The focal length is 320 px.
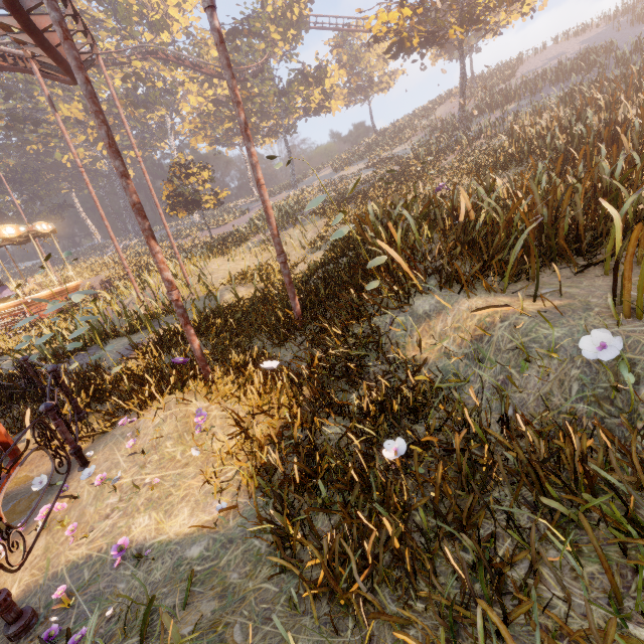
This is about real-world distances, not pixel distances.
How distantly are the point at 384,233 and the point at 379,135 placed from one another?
49.0 m

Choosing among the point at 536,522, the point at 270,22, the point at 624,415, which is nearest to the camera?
the point at 536,522

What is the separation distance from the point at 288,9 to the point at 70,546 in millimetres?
48151

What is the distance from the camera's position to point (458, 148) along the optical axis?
2062 centimetres

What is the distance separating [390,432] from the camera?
3531 mm

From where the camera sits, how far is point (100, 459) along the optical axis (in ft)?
14.5

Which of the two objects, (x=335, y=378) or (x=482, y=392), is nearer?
(x=482, y=392)

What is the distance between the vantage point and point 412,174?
64.2 feet

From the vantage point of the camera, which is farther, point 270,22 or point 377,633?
point 270,22

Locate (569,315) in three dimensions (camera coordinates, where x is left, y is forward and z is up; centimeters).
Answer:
(-251, 328, 7)

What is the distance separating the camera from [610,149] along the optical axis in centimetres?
970

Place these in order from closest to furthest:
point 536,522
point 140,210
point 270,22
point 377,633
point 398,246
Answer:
1. point 377,633
2. point 536,522
3. point 398,246
4. point 140,210
5. point 270,22

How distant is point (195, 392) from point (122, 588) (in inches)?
101

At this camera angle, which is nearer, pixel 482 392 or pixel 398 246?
pixel 482 392

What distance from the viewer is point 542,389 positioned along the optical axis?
3125 millimetres

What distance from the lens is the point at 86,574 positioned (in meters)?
3.19

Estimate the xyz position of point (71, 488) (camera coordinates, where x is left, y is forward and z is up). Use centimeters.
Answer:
(322, 414, -214)

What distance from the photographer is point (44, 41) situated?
30.8ft

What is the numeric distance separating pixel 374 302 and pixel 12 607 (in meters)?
4.56

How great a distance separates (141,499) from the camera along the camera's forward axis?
3719mm

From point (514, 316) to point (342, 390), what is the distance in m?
2.26

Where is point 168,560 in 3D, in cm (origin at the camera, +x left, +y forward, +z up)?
(147, 309, -230)

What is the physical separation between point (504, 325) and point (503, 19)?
89.1 feet
